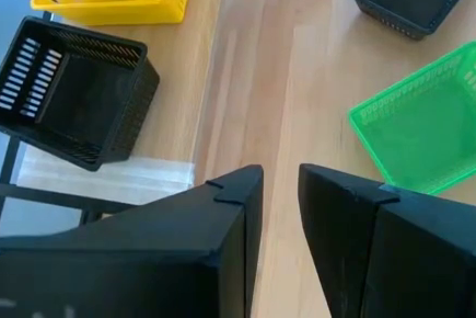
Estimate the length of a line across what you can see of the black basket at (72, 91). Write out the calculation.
True size ≈ 15.0 cm
Edges: (6, 58), (144, 119)
Apparent size = √((144 − 6)² + (119 − 58)²) = 151 px
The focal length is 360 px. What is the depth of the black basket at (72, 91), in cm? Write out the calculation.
Depth = focal length × true size / apparent size = 360 × 15.0 / 151 = 35.8 cm
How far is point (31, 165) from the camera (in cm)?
37.2
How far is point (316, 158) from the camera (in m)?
0.44
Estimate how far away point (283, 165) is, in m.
0.45
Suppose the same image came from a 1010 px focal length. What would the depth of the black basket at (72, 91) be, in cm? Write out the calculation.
Depth = focal length × true size / apparent size = 1010 × 15.0 / 151 = 100.3 cm
